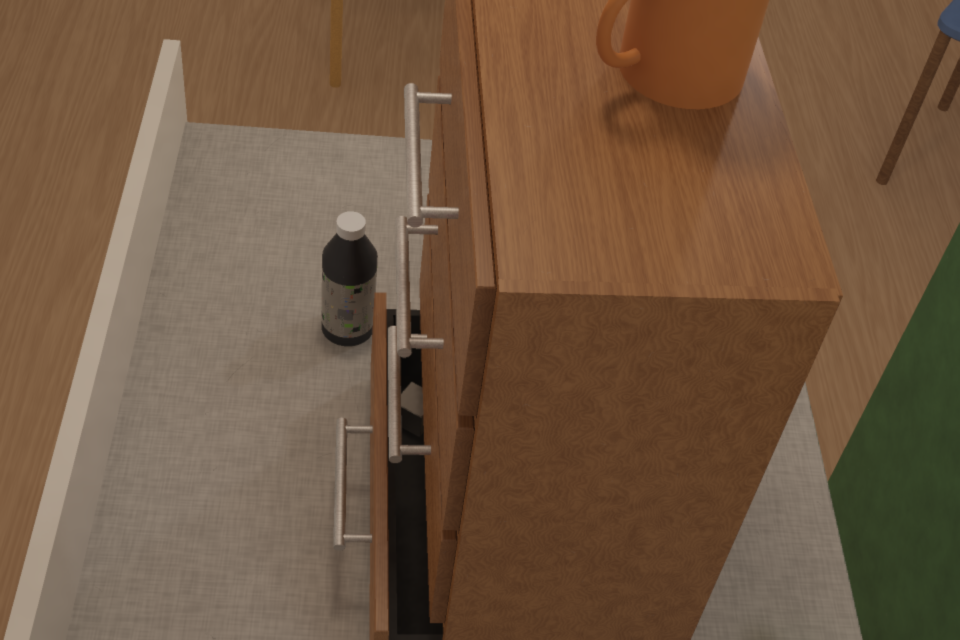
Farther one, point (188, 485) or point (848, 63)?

point (848, 63)

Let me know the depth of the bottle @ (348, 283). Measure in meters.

~1.38 m

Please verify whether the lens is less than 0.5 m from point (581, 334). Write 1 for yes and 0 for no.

0

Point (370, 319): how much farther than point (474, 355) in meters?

~0.63 m

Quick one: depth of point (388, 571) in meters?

~1.11 m

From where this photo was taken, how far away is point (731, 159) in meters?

~0.86 m

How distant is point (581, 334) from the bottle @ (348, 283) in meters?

~0.63 m

